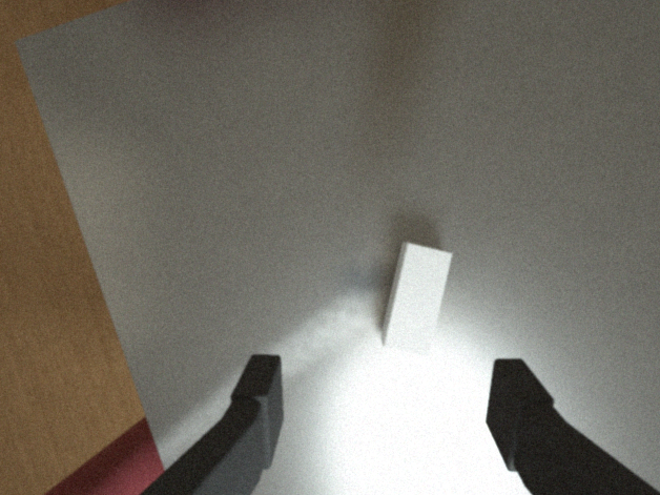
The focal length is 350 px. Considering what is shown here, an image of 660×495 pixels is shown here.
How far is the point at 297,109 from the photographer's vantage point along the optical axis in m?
0.393

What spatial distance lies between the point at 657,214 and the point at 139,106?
1.920 ft

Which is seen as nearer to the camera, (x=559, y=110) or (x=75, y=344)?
(x=559, y=110)

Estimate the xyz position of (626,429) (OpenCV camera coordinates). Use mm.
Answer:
(328, 200, 357)

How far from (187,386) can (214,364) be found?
0.039 meters

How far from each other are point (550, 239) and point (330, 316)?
0.257 m

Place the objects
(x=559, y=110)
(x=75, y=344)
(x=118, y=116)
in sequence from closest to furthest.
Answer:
(x=559, y=110)
(x=118, y=116)
(x=75, y=344)

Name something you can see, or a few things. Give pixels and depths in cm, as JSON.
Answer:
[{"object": "block", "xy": [415, 298], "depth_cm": 33.8}]

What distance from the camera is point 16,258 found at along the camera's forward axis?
1.194m

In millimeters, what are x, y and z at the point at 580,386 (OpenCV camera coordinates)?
(277, 153, 362)

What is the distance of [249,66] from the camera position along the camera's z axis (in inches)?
15.68

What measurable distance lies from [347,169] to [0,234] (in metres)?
1.325

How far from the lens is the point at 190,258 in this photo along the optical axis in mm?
402

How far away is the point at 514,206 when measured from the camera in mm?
370

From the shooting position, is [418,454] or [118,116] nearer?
[418,454]

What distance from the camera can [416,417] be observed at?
37.8 centimetres

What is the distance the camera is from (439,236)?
37.7 cm

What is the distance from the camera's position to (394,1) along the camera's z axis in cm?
38.5
